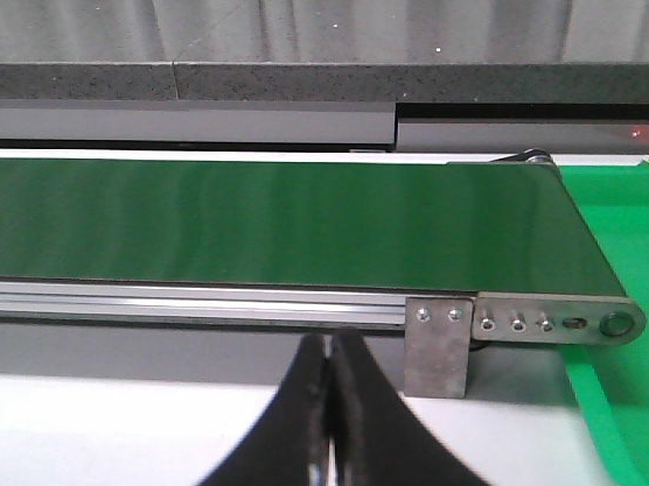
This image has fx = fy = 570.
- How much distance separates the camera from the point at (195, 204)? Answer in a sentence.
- Looking through the camera, the point at (195, 204) is about 37.4 centimeters away.
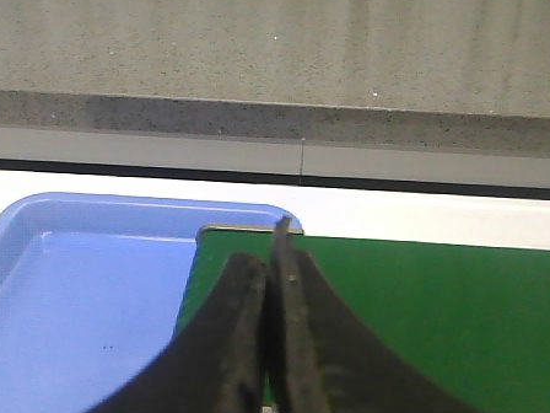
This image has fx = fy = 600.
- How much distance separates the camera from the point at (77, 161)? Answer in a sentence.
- Looking through the camera, the point at (77, 161) is about 63.2 centimeters away.
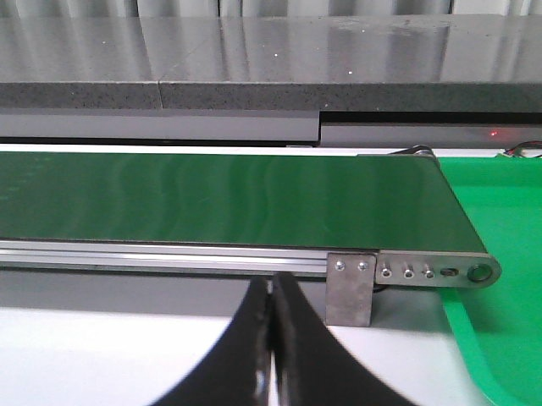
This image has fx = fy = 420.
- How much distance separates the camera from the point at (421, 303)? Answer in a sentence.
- Looking through the camera, the point at (421, 303) is about 34.0 centimeters away.
